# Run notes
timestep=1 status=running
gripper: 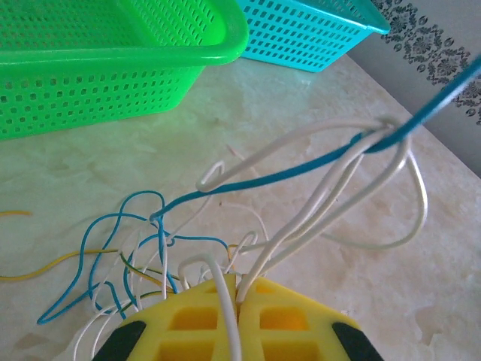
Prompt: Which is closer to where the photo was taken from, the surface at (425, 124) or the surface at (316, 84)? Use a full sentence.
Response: Of the surface at (425, 124) and the surface at (316, 84), the shallower in depth is the surface at (316, 84).

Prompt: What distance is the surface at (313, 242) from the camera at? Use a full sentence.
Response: The surface at (313, 242) sits 27.6 centimetres from the camera.

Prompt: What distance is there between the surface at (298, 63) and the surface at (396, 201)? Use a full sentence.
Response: Measured point to point, the surface at (298, 63) and the surface at (396, 201) are 23.0 centimetres apart.

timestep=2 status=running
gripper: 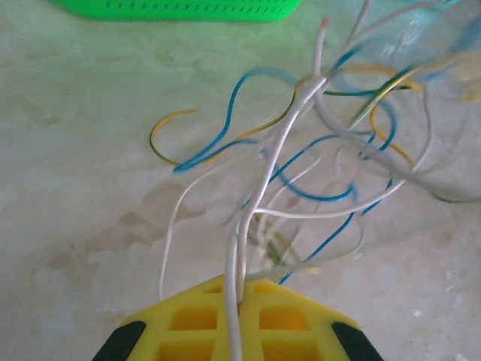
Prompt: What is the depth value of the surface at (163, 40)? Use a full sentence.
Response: Measured from the camera, the surface at (163, 40) is 20.7 centimetres away.

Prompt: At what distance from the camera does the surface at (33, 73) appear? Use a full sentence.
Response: From where the picture was taken, the surface at (33, 73) is about 16.6 centimetres away.

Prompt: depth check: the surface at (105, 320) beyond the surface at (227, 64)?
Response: no

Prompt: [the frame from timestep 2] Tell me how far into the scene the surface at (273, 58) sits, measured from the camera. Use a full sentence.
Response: The distance between the lens and the surface at (273, 58) is 23.9 centimetres.

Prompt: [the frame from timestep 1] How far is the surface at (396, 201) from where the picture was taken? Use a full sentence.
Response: The surface at (396, 201) sits 36.5 centimetres from the camera.

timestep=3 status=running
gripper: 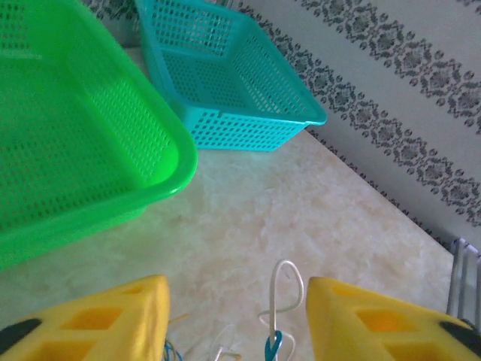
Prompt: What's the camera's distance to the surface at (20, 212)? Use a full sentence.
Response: The estimated depth of the surface at (20, 212) from the camera is 28.7 centimetres.

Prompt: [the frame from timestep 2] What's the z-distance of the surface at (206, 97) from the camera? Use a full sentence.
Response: The camera sees the surface at (206, 97) at a depth of 20.1 centimetres.

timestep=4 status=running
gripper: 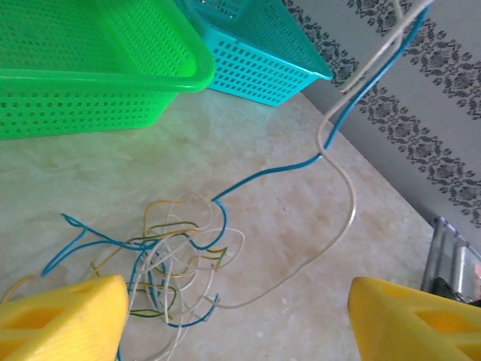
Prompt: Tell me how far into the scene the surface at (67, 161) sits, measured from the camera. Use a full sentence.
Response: Looking through the camera, the surface at (67, 161) is about 26.9 centimetres away.

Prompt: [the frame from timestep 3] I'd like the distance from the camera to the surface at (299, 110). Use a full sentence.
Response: Relative to the camera, the surface at (299, 110) sits at a depth of 49.7 centimetres.

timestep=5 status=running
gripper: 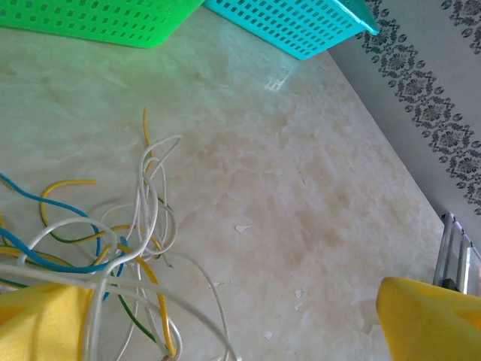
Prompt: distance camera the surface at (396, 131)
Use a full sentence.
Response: Looking through the camera, the surface at (396, 131) is about 60.4 centimetres away.

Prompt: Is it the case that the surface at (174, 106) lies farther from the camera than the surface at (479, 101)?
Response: no

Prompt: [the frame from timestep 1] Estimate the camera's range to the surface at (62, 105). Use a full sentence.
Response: Along the camera's viewing axis, the surface at (62, 105) is 19.7 centimetres out.

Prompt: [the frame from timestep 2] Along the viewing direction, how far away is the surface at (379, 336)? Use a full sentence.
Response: The camera is separated from the surface at (379, 336) by 17.6 centimetres.

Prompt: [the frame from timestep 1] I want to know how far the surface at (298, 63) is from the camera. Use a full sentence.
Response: Relative to the camera, the surface at (298, 63) sits at a depth of 42.3 centimetres.

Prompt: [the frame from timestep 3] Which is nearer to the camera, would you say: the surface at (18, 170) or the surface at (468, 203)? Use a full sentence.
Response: Of the surface at (18, 170) and the surface at (468, 203), the shallower in depth is the surface at (18, 170).

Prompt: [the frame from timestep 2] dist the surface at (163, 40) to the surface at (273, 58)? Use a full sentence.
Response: Measured point to point, the surface at (163, 40) and the surface at (273, 58) are 8.7 centimetres apart.

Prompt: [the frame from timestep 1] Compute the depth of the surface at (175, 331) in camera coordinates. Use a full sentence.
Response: The surface at (175, 331) has a depth from the camera of 6.1 centimetres.

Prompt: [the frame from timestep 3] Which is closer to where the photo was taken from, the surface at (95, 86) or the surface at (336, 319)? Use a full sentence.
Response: Measured from the camera, the closer of the surface at (95, 86) and the surface at (336, 319) is the surface at (336, 319).

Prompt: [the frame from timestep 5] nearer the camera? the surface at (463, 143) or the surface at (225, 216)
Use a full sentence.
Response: Weighing the surface at (463, 143) against the surface at (225, 216) for camera distance, the nearer is the surface at (225, 216).

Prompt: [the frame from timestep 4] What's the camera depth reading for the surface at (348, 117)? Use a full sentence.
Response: The surface at (348, 117) appears at a camera distance of 68.6 centimetres.

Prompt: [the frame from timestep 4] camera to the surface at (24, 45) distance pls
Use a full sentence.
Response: The distance from the camera to the surface at (24, 45) is 31.8 centimetres.

